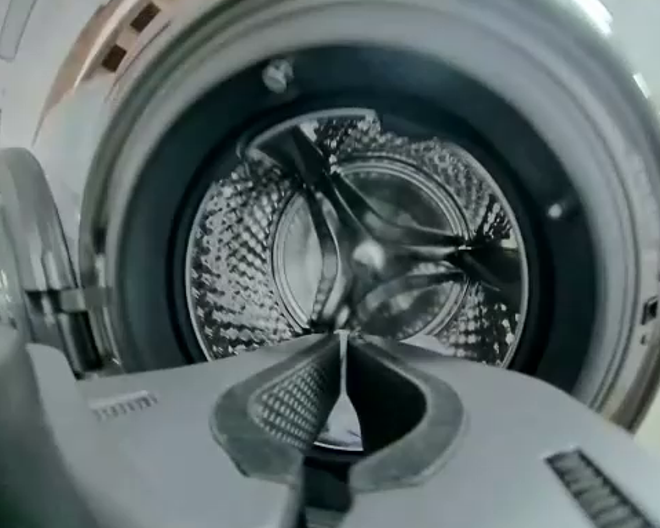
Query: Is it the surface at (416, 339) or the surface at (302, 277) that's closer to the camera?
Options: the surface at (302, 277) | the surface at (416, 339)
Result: the surface at (416, 339)
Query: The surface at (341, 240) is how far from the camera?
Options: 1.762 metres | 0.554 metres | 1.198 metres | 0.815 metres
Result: 0.554 metres
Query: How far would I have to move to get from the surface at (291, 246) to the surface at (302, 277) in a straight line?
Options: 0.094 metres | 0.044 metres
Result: 0.094 metres
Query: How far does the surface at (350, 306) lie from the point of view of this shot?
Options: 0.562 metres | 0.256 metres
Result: 0.562 metres
